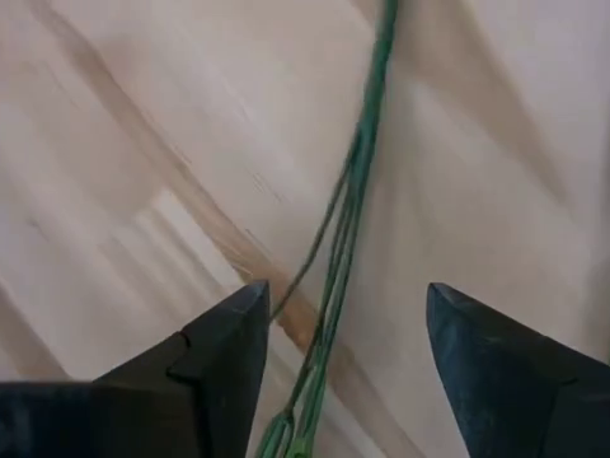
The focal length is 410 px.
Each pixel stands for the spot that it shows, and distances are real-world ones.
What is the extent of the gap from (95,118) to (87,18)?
3.8 cm

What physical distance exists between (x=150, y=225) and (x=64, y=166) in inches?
1.75

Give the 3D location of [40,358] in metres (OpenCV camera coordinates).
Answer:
(-0.113, 0.055, 0.177)

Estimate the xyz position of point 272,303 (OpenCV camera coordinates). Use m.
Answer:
(-0.012, 0.028, 0.155)

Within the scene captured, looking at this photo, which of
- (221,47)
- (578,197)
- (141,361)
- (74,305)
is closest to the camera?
(141,361)

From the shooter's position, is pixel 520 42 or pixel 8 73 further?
pixel 8 73

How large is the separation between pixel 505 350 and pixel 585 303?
0.283 feet

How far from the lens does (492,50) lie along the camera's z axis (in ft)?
0.44

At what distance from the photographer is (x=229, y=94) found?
0.500ft

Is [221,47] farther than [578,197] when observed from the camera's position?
Yes

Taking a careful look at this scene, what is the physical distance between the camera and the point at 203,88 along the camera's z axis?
0.15m

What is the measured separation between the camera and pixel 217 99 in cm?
15.3

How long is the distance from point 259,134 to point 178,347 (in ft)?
0.32

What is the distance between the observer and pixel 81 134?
165 mm

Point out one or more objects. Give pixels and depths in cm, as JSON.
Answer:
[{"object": "thin green stem", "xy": [345, 218], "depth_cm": 14.7}]

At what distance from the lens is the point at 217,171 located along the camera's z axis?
0.15m

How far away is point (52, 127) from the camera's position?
0.551 ft

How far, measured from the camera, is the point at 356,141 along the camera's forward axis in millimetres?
144
